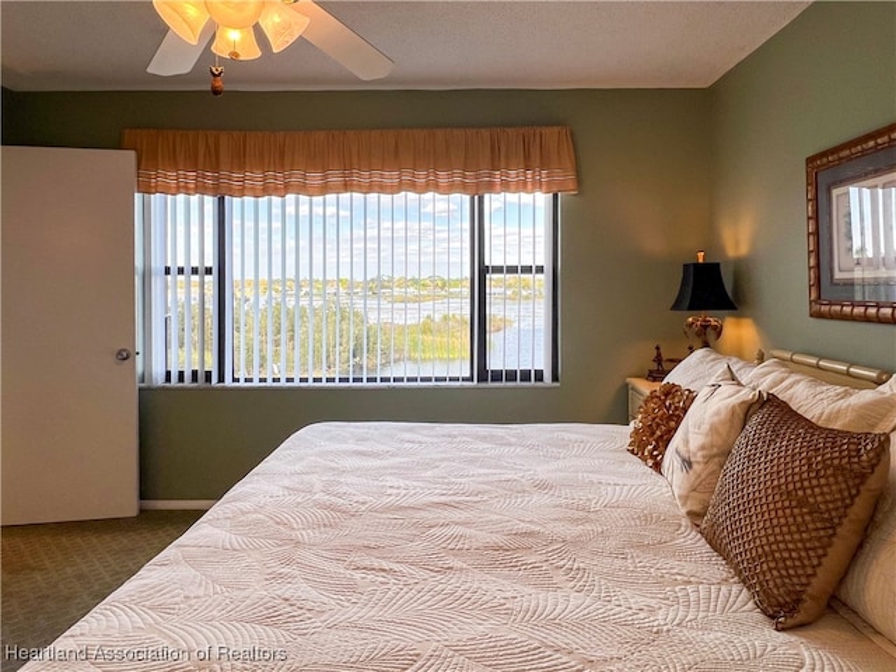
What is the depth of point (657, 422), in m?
2.19
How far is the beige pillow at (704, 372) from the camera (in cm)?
254.7
